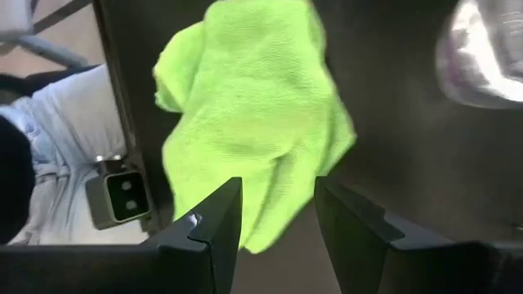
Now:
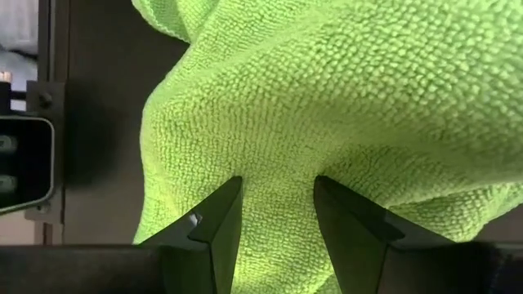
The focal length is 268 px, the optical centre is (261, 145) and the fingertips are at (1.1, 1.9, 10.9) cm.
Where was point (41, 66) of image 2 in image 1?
[127, 148]
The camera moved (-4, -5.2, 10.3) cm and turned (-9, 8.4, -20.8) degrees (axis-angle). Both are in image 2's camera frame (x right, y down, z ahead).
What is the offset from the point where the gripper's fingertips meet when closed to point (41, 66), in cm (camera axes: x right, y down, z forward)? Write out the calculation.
In image 1: (127, 148)
Lens distortion: small
Corrected for the turn = (127, 148) rotated by (9, -8.4, 20.8) degrees = (87, 43)
Parallax in x = 87 - 41 = 46 px
Pixels from centre = 87 - 261 = -174 px
Depth = (focal length * move right - pixels from centre * move ahead) / parallax = (268 * (-4) - (-174) * 10.3) / 46 = (-1072 - (-1792.2)) / 46 = 720.2 / 46 = 15.7 cm
Right of the camera: about -13.1 cm
Down from the camera: about -4.7 cm
From the fingertips = (right, down, depth) - fingertips = (-13.1, -4.7, 15.7) - (1.1, 1.9, 10.9) = (-14.2, -6.6, 4.8) cm
Would closing now pinch that exact spot? no
